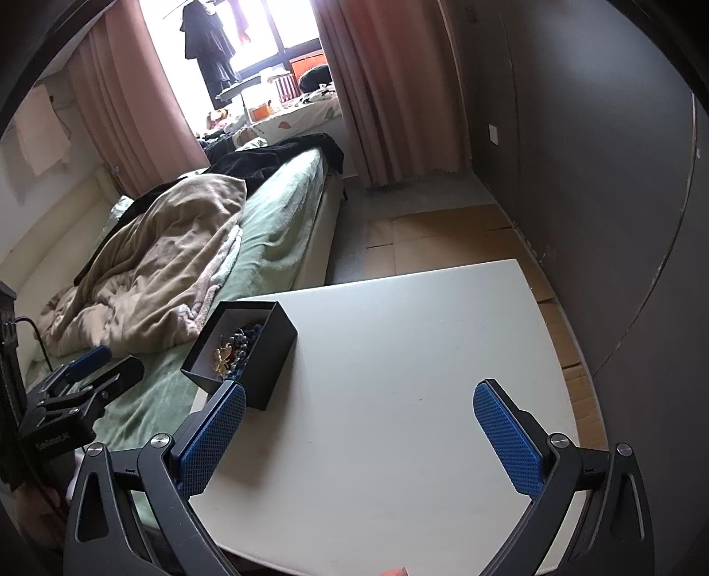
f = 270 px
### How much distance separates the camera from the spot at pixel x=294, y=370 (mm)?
Roughly 309 mm.

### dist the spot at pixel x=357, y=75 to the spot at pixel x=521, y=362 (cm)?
I get 148.3 cm.

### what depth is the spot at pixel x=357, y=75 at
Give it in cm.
Its depth is about 103.7 cm.

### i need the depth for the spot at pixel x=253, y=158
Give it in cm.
Roughly 100.5 cm from the viewpoint.

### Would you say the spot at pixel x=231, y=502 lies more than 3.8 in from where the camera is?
Yes.

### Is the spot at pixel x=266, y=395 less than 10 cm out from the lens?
No.

